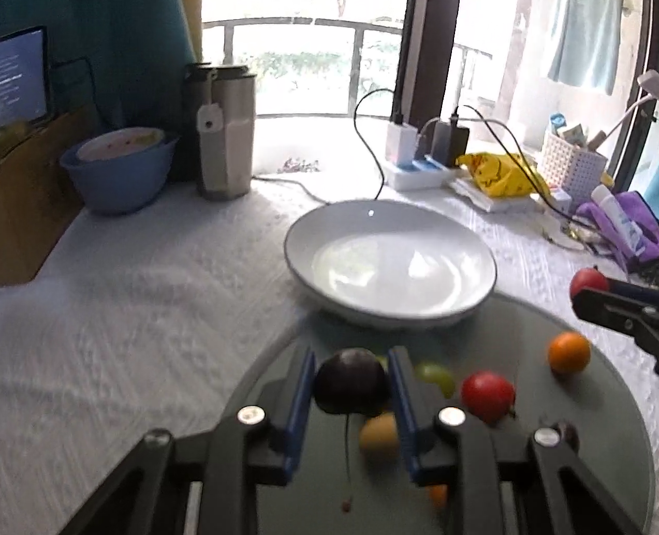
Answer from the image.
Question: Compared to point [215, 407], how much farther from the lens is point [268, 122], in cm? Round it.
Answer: 151

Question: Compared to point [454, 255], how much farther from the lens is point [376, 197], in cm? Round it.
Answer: 11

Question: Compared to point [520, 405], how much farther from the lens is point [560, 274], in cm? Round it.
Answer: 12

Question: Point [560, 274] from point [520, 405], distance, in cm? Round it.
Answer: 20

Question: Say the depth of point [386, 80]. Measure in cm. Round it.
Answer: 173

